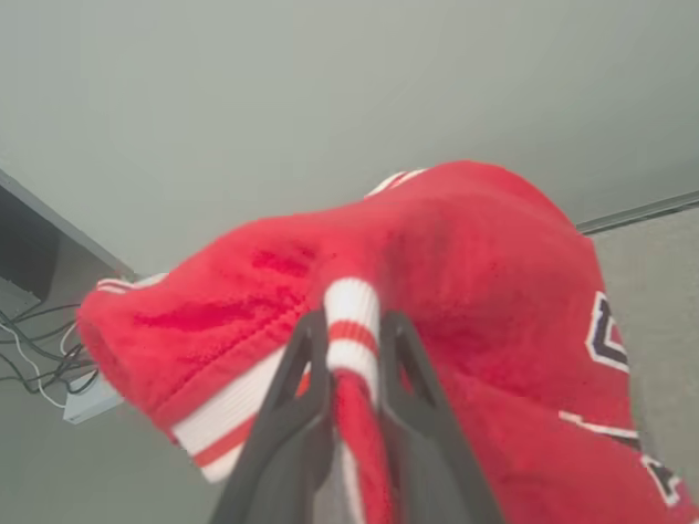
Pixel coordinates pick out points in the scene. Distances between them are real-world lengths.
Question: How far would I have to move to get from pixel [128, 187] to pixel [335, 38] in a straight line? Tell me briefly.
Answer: About 33.2 centimetres.

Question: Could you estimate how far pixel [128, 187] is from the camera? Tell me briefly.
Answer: Approximately 67.1 centimetres.

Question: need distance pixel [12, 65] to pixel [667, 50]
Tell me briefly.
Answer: Close to 62.4 centimetres.

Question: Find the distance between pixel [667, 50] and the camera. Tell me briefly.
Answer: It's 48.5 centimetres away.

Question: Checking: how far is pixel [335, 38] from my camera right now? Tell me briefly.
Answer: Roughly 49.4 centimetres.

